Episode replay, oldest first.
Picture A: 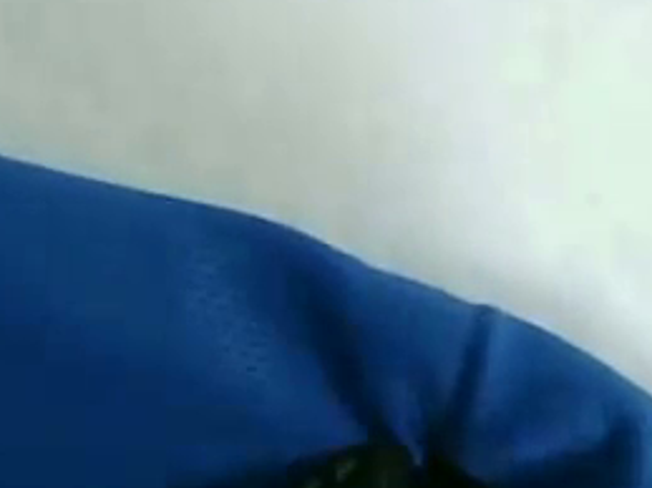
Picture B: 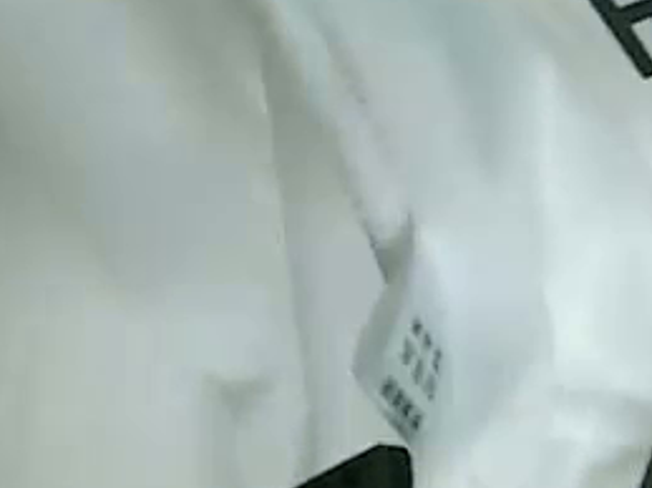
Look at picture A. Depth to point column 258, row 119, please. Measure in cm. 12.2cm
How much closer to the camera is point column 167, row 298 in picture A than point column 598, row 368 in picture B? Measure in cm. 5.4cm
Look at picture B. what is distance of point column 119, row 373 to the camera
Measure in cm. 18.7cm
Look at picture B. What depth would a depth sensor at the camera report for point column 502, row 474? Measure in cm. 18.4cm
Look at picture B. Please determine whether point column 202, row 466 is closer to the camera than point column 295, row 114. no
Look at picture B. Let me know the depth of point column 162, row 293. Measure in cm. 18.0cm
